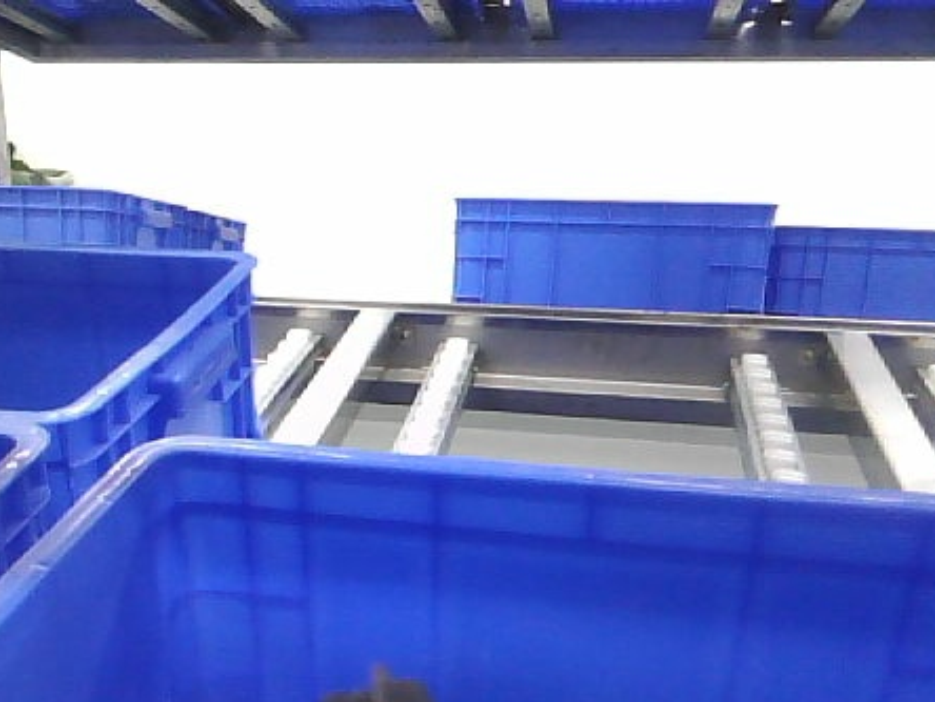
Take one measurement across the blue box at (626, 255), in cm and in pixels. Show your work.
Actual size ≈ 41.2 cm
Endpoints: (458, 252), (767, 259)
Size in pixels = √((767 - 458)² + (259 - 252)²) = 309 px
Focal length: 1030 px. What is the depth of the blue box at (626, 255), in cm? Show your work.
Distance from the camera = focal length · actual size / size in pixels = 1030 · 41.2 / 309 = 137.3 cm
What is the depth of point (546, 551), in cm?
47.3
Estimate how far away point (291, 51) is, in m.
2.019
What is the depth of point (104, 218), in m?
1.608
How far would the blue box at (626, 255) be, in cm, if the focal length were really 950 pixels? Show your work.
Distance from the camera = focal length · actual size / size in pixels = 950 · 41.2 / 309 = 126.7 cm
